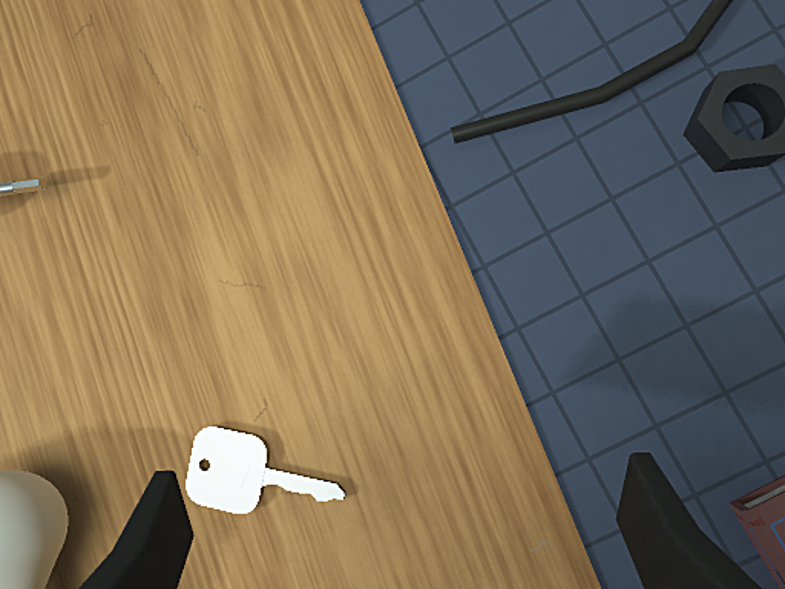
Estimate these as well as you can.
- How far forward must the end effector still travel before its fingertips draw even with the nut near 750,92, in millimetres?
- 89 millimetres
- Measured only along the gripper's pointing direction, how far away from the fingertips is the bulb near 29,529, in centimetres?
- 2.9 centimetres
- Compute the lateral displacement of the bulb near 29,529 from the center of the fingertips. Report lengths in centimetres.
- left by 10.9 centimetres
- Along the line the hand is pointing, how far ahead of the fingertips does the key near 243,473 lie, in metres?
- 0.048 metres
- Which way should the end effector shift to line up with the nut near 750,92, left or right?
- right
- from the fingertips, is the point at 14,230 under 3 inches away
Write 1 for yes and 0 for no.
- 0
